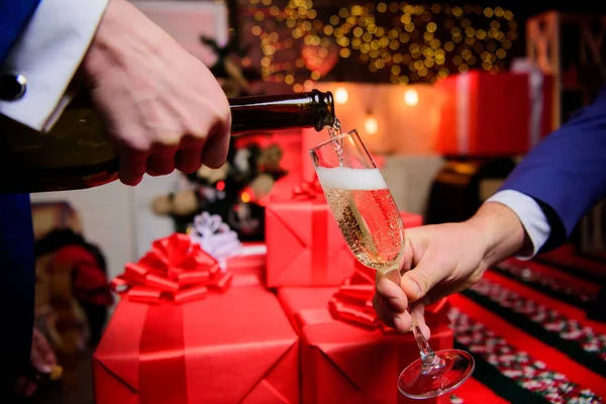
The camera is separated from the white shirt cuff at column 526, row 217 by 692 mm.
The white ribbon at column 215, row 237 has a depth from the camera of 856 mm.
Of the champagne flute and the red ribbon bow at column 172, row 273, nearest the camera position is the champagne flute.
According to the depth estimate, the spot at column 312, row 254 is 783 mm from the camera.
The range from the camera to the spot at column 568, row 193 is 695 mm.
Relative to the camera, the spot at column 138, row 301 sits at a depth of 721 mm.
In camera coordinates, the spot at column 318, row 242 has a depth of 787 mm.
